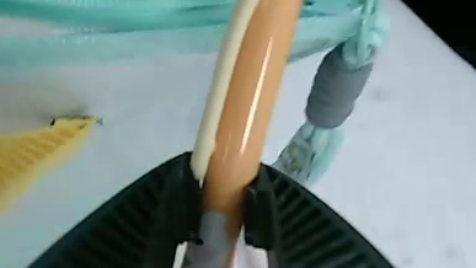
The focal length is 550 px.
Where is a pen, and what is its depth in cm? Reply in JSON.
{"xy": [251, 74], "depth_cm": 13.0}
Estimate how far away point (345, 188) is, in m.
0.41
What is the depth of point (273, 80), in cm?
13.3
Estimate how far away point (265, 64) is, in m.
0.13
